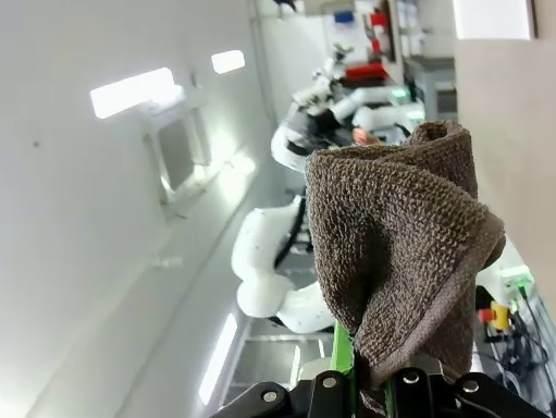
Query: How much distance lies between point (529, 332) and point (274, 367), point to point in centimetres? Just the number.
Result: 294.0
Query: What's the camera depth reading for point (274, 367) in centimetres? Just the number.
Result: 339.8
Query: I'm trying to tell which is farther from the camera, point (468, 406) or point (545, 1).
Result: point (545, 1)
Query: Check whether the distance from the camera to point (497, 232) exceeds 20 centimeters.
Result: Nope.
